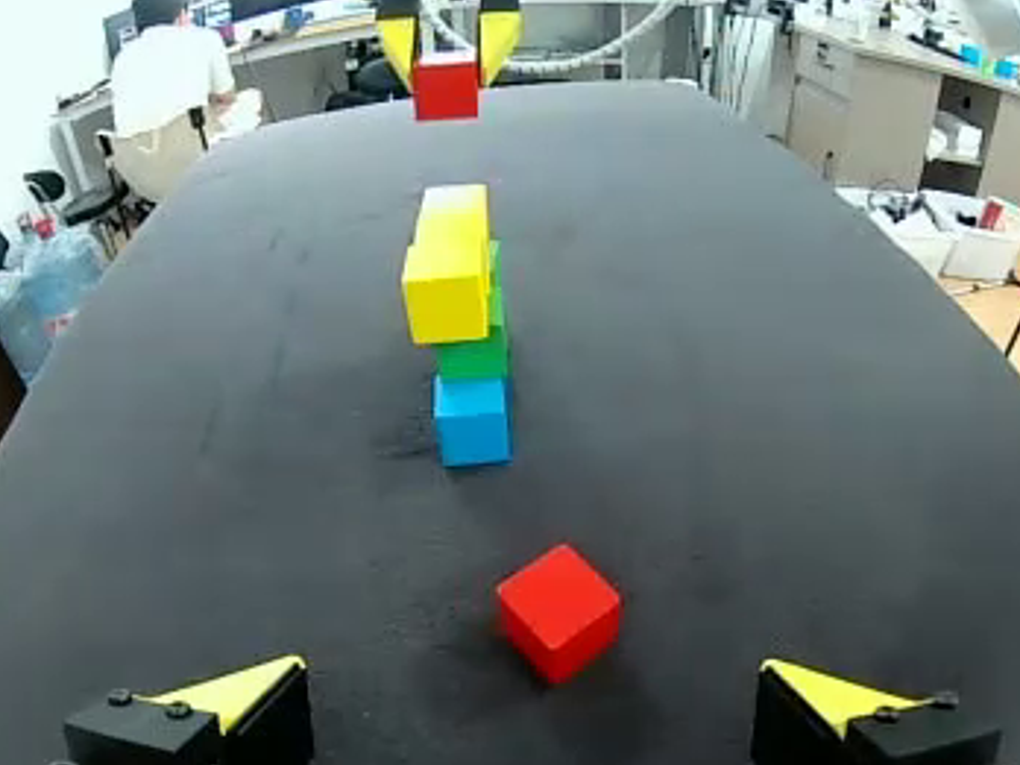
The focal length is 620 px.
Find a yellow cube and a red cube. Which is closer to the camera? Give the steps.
Yellow cube: pixel (446, 271), depth ~ 22.7 cm
Red cube: pixel (555, 605), depth ~ 19.5 cm
Compare the depths: 19.5 < 22.7
Closer to the camera: red cube
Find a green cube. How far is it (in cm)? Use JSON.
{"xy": [479, 359], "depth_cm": 26.4}
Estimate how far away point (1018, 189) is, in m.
1.766
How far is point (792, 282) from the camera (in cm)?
38.0
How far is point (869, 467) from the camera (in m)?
0.265
